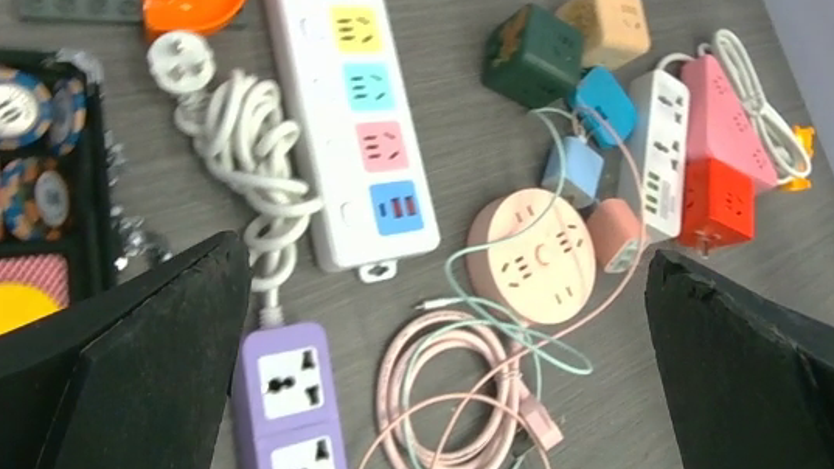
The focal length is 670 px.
Question: What depth would a depth sensor at the camera report for the white plug, in inches? No need to be exact.
Answer: 15 in

Question: Give me the depth of the long white power strip at (x=340, y=48). (in inches) No need to be exact.
Answer: 18 in

Question: Ranking the purple strip at (x=292, y=444) and the round pink block by distance from the camera, which comes out farther?
Answer: the round pink block

